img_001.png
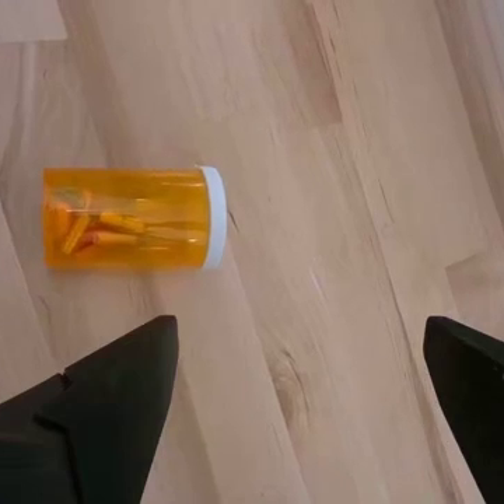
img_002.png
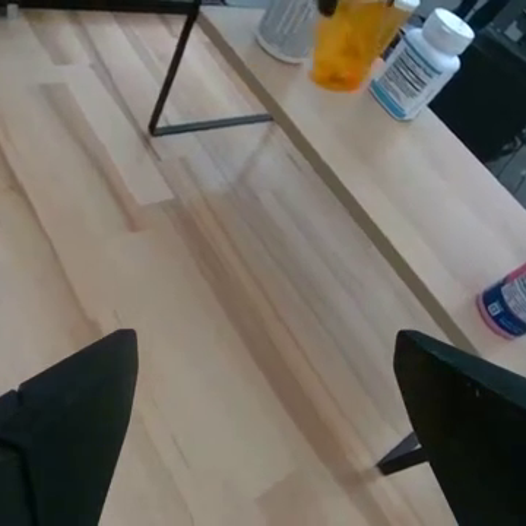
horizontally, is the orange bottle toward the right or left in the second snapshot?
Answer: right
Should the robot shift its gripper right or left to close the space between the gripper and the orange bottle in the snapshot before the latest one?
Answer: left
